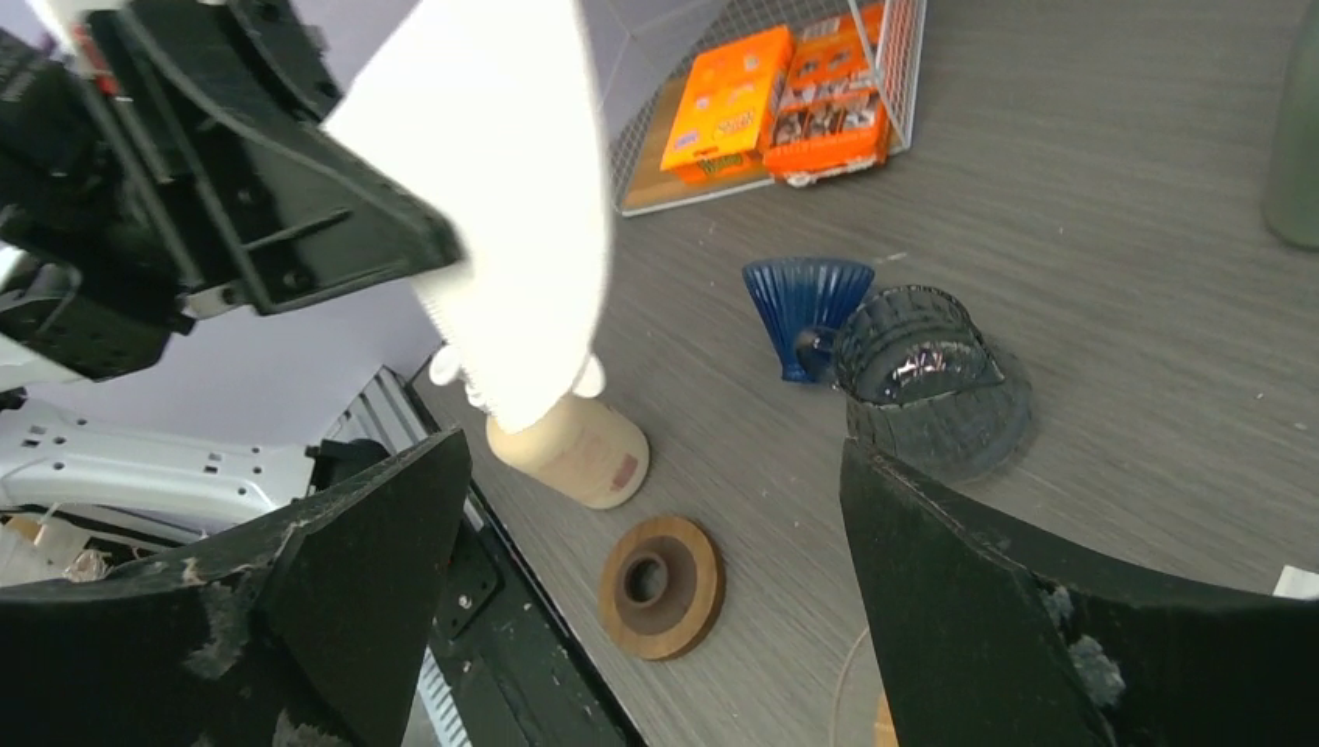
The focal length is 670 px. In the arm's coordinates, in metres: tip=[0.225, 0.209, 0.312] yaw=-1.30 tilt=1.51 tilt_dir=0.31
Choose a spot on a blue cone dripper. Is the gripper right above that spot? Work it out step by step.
Blue cone dripper: pixel (806, 312)
Spot straight below the gripper: (958, 684)
Error right in the picture ≈ -0.032 m
Error up in the picture ≈ 0.229 m
Picture right, in the arm's axes = (cos(yaw), sin(yaw)) = (cos(-1.30), sin(-1.30)) = (0.267, -0.964)
Picture up, in the arm's axes = (-sin(yaw), cos(yaw)) = (0.964, 0.267)
Move = error right × picture right + error up × picture up = -0.032 × (0.267, -0.964) + 0.229 × (0.964, 0.267) = (0.212, 0.092) m
Target = tip + move = (0.225, 0.209) + (0.212, 0.092) = (0.437, 0.301) m
Distance to move = √(0.212² + 0.092²) = 0.231 m
Lined up (within 0.02 m)? 0.231 ≥ 0.02, so no
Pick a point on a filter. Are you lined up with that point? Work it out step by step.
Filter: pixel (514, 234)
Spot straight below the gripper: (958, 684)
Error right in the picture ≈ -0.033 m
Error up in the picture ≈ 0.069 m
Picture right, in the arm's axes = (cos(yaw), sin(yaw)) = (cos(-1.30), sin(-1.30)) = (0.267, -0.964)
Picture up, in the arm's axes = (-sin(yaw), cos(yaw)) = (0.964, 0.267)
Move = error right × picture right + error up × picture up = -0.033 × (0.267, -0.964) + 0.069 × (0.964, 0.267) = (0.058, 0.050) m
Target = tip + move = (0.225, 0.209) + (0.058, 0.050) = (0.283, 0.259) m
Distance to move = √(0.058² + 0.050²) = 0.077 m
Lined up (within 0.02 m)? 0.077 ≥ 0.02, so no
